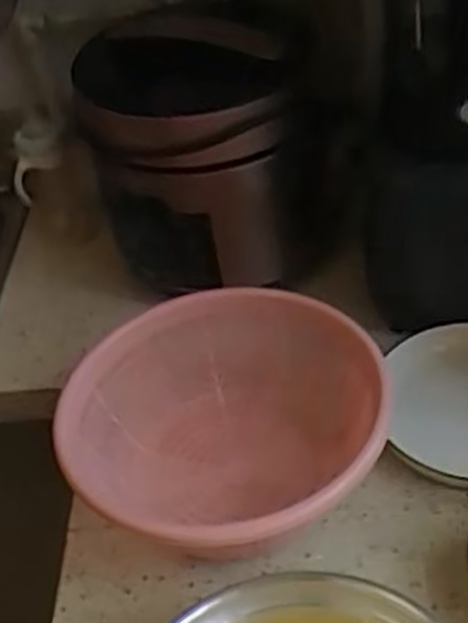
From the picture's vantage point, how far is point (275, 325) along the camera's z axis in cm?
83.8

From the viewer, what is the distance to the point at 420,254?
1.01 m

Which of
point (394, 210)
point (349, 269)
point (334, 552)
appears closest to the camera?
point (334, 552)

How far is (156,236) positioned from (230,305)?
0.16 metres

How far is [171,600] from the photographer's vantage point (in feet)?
2.35

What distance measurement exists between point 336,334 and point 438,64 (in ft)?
0.91

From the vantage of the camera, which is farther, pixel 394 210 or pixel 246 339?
pixel 394 210

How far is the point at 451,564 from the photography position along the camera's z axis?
70.0 cm

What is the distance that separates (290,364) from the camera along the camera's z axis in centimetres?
84.7

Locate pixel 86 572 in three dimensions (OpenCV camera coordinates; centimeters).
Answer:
(-13.3, 23.5, 75.0)

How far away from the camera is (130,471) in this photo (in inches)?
31.08

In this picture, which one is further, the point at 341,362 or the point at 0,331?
the point at 0,331

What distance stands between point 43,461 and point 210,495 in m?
0.49

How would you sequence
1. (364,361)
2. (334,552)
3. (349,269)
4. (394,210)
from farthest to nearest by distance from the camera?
1. (349,269)
2. (394,210)
3. (364,361)
4. (334,552)

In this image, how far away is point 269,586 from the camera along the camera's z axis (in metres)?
0.61

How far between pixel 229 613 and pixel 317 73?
582 millimetres

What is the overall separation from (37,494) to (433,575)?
2.432 ft

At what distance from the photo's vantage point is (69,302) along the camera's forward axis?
1.06 metres

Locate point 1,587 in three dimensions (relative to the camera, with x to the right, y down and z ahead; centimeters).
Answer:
(-39.2, 46.6, 140.7)

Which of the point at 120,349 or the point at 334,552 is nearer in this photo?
the point at 334,552

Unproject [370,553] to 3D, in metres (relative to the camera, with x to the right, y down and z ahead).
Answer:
(0.122, 0.216, 0.734)

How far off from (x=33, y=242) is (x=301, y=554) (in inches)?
21.56

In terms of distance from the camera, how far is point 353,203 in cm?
99.2
